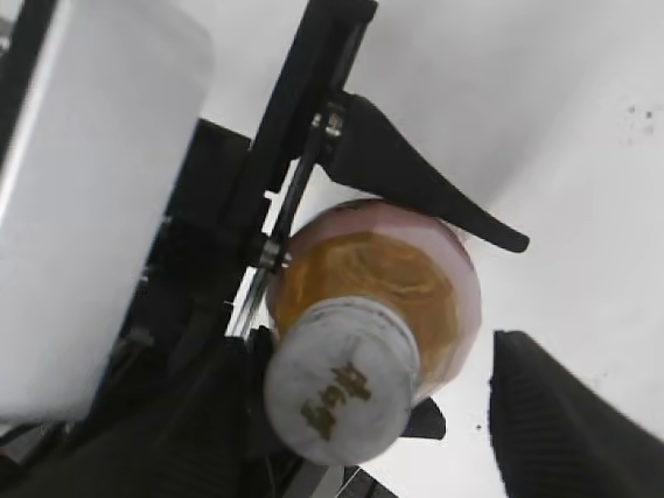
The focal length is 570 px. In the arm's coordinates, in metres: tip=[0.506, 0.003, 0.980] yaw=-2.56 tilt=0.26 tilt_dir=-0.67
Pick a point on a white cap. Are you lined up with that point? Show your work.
White cap: pixel (343, 371)
Where the gripper would land: (370, 377)
Gap right in the picture ~ -0.005 m
Gap up in the picture ~ 0.003 m
Picture right, in the arm's axes = (cos(yaw), sin(yaw)) = (cos(-2.56), sin(-2.56)) = (-0.836, -0.549)
Picture up, in the arm's axes = (-sin(yaw), cos(yaw)) = (0.549, -0.836)
Move = gap right * picture right + gap up * picture up = -0.005 * (-0.836, -0.549) + 0.003 * (0.549, -0.836) = (0.006, 0.000) m
Goal = tip + move = (0.506, 0.003) + (0.006, 0.000) = (0.512, 0.003) m
Distance to move = sqrt(0.006**2 + 0.000**2) = 0.006 m
Lined up (within 0.02 m)? 0.006 < 0.02, so yes
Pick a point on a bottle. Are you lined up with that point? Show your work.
Bottle: pixel (375, 301)
Where the gripper would land: (370, 377)
Gap right in the picture ~ 0.001 m
Gap up in the picture ~ 0.014 m
Picture right, in the arm's axes = (cos(yaw), sin(yaw)) = (cos(-2.56), sin(-2.56)) = (-0.836, -0.549)
Picture up, in the arm's axes = (-sin(yaw), cos(yaw)) = (0.549, -0.836)
Move = gap right * picture right + gap up * picture up = 0.001 * (-0.836, -0.549) + 0.014 * (0.549, -0.836) = (0.007, -0.012) m
Goal = tip + move = (0.506, 0.003) + (0.007, -0.012) = (0.513, -0.009) m
Distance to move = sqrt(0.007**2 + (-0.012)**2) = 0.014 m
Lined up (within 0.02 m)? 0.014 < 0.02, so yes
